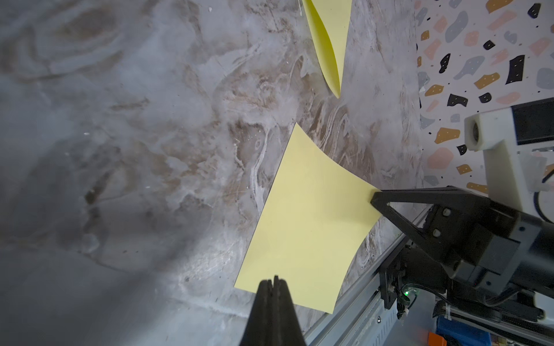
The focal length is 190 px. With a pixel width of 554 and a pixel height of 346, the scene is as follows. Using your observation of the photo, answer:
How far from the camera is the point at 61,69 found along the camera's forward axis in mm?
87

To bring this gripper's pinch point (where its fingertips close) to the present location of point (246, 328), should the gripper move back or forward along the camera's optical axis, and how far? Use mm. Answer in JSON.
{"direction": "back", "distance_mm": 28}

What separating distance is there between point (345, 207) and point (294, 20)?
7.65 inches

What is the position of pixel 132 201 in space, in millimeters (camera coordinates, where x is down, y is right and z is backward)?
(11, -74, -103)

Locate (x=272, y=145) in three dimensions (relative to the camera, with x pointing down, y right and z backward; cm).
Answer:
(-2.7, 0.0, -16.9)

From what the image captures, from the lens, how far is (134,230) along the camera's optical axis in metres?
0.103

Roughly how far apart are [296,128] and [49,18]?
0.527ft

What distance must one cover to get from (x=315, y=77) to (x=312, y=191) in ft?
0.385

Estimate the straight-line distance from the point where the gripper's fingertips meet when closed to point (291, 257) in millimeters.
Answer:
90

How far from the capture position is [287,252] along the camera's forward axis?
179 mm

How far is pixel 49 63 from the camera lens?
0.277 ft

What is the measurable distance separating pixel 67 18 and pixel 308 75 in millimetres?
179

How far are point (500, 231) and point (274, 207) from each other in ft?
0.596

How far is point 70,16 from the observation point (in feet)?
0.292

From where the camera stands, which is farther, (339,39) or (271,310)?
(339,39)

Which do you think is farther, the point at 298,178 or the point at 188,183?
the point at 298,178

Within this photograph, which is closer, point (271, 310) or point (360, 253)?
point (271, 310)

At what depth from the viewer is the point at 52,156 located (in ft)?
0.276

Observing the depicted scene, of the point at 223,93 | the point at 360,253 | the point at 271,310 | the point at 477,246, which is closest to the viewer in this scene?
the point at 271,310

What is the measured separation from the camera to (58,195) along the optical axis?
0.085 meters

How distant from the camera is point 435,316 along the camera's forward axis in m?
0.558

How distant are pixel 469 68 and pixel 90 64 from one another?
2.447 ft

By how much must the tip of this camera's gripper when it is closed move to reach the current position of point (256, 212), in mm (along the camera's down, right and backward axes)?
(-25, -14, -61)

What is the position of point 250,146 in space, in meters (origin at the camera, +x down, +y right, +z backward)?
(-0.024, -0.018, -0.154)

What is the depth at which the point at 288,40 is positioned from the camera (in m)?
0.185

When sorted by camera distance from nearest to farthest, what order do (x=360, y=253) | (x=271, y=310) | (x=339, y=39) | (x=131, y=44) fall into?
(x=271, y=310), (x=131, y=44), (x=339, y=39), (x=360, y=253)

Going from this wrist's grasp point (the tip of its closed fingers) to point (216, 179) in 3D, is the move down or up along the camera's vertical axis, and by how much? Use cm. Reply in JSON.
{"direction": "up", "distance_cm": 5.0}
